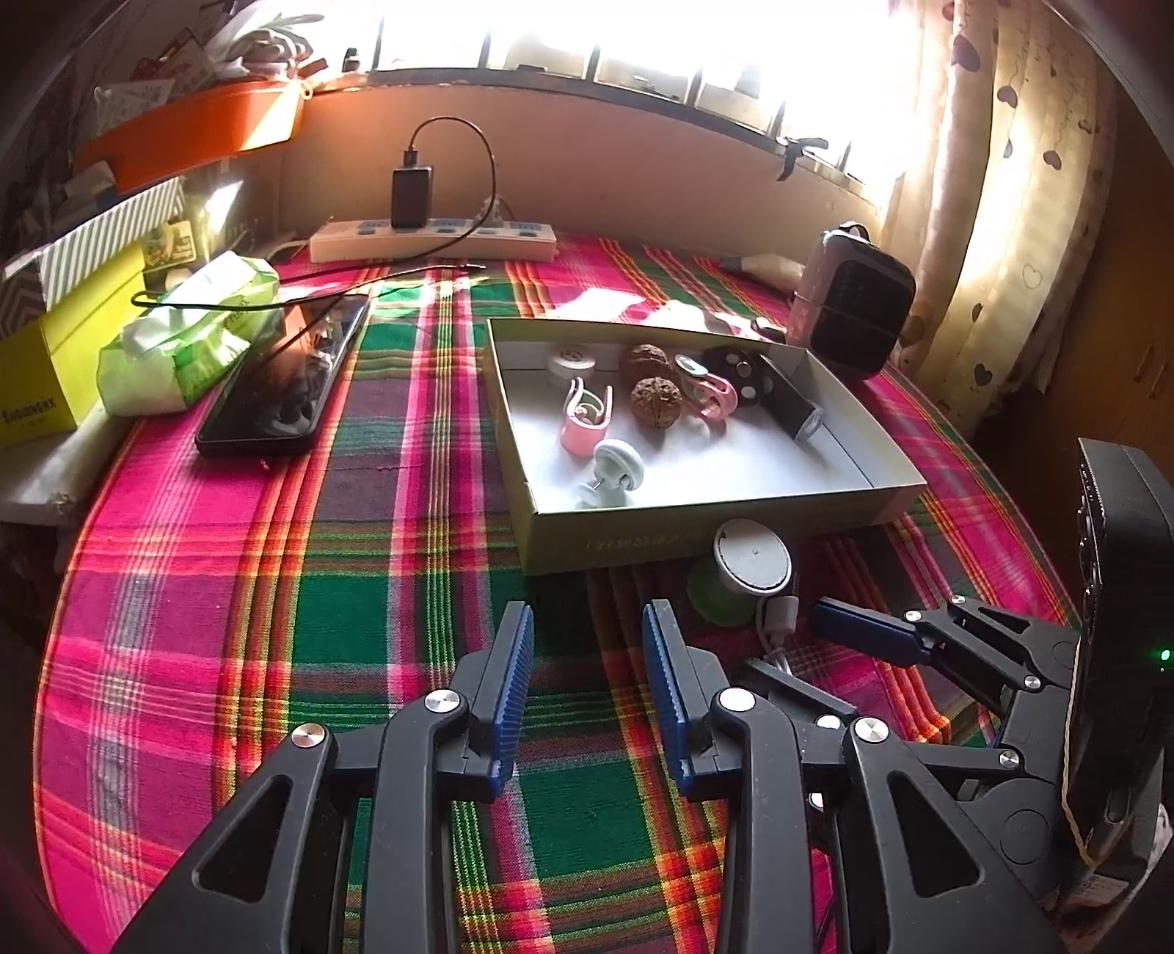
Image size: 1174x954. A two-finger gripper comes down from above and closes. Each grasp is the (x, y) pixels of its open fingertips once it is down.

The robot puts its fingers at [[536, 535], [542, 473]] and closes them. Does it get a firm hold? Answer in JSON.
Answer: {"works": false, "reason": "misses"}

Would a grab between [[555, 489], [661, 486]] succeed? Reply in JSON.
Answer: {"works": true}

